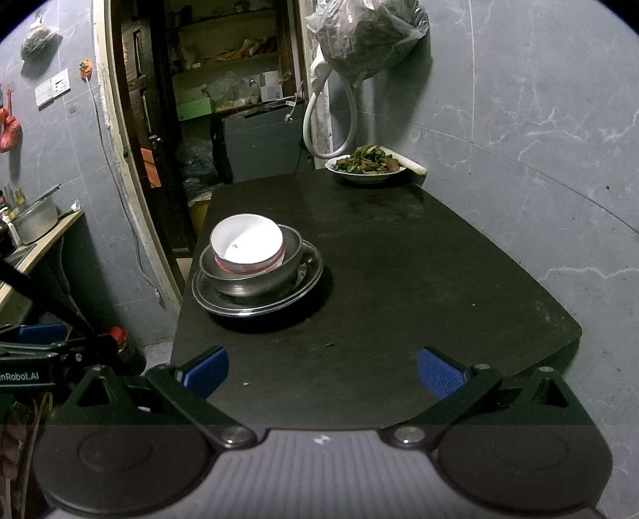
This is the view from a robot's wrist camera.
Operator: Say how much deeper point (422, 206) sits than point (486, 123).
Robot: Point (422, 206) is more remote from the camera than point (486, 123) by 0.183 meters.
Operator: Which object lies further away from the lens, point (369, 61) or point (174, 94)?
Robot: Of point (369, 61) and point (174, 94), the one with the larger depth is point (174, 94).
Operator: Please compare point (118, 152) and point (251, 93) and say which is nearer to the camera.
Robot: In this photo, of point (118, 152) and point (251, 93), the one closer to the camera is point (118, 152).
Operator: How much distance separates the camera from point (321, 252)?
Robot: Measured from the camera, point (321, 252) is 0.451 meters away.
